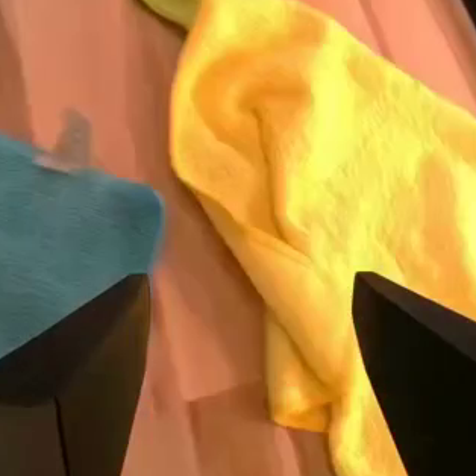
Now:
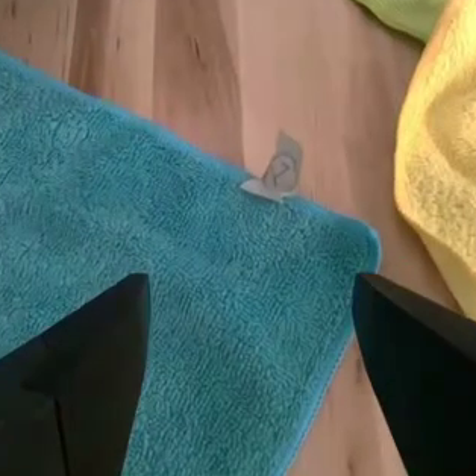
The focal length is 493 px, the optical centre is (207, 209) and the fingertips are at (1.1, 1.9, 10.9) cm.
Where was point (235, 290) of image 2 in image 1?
[40, 259]
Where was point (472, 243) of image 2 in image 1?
[234, 197]
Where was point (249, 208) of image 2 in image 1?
[43, 182]
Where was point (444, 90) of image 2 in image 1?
[206, 72]
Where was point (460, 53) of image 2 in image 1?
[215, 42]
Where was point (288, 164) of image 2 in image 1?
[79, 138]
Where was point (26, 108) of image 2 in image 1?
out of view
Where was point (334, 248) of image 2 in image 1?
[127, 211]
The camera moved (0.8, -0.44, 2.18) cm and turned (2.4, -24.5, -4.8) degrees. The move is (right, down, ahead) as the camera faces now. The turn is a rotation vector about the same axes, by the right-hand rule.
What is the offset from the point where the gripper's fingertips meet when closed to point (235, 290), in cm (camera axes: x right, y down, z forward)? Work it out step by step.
Same point in image 1: (40, 259)
Lens distortion: small
Corrected for the turn = (40, 259) rotated by (-2.4, 24.5, 4.8) degrees = (252, 272)
Disparity in y = 272 - 290 = -18 px
Pixels from centre = 272 - 209 = 63 px
Depth = (focal length * move down - pixels from centre * move ahead) / disparity = (493 * (-0.44) - 63 * 2.18) / (-18) = (-216.92 - 137.34) / (-18) = -354.26 / (-18) = 19.7 cm
Right of the camera = (x - centre x) * depth / focal length = (235 - 207) * 19.7 / 493 = 1.1 cm
Down from the camera = (y - centre y) * depth / focal length = (290 - 209) * 19.7 / 493 = 3.2 cm
From the fingertips = (right, down, depth) - fingertips = (1.1, 3.2, 19.7) - (1.1, 1.9, 10.9) = (0.0, 1.3, 8.8) cm
Would closing now pinch that exact spot? no
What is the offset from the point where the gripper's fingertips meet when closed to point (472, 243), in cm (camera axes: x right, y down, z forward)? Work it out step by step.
Same point in image 1: (234, 197)
Lens distortion: small
Corrected for the turn = (234, 197) rotated by (-2.4, 24.5, 4.8) degrees = (465, 230)
Disparity in y = 230 - 243 = -13 px
Pixels from centre = 230 - 209 = 21 px
Depth = (focal length * move down - pixels from centre * move ahead) / disparity = (493 * (-0.44) - 21 * 2.18) / (-13) = (-216.92 - 45.78) / (-13) = -262.7 / (-13) = 20.2 cm
Right of the camera = (x - centre x) * depth / focal length = (472 - 207) * 20.2 / 493 = 10.9 cm
Down from the camera = (y - centre y) * depth / focal length = (243 - 209) * 20.2 / 493 = 1.4 cm
From the fingertips = (right, down, depth) - fingertips = (10.9, 1.4, 20.2) - (1.1, 1.9, 10.9) = (9.8, -0.5, 9.3) cm
Would closing now pinch that exact spot? no
